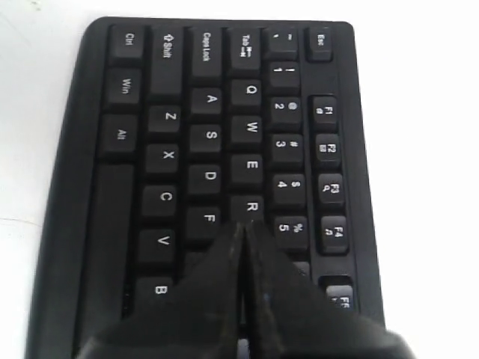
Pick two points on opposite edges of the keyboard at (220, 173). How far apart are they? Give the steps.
Actual size ≈ 14.1 cm
Edges: (50, 192), (366, 158)
Size in the image = √((366 − 50)² + (192 − 158)²) = 318 px
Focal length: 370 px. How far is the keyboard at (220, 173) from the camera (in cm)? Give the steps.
Depth = focal length × actual size / size in the image = 370 × 14.1 / 318 = 16.4 cm
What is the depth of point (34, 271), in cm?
16.2
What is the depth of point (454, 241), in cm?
17.8
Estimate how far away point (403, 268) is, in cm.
17.3
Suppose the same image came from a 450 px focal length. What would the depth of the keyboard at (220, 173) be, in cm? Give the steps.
Depth = focal length × actual size / size in the image = 450 × 14.1 / 318 = 20.0 cm
